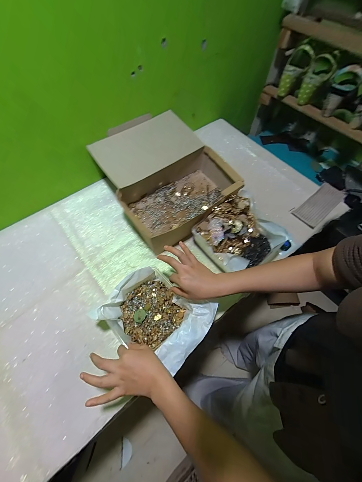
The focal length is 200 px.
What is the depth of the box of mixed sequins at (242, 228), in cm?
56.7
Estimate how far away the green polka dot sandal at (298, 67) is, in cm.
71.2
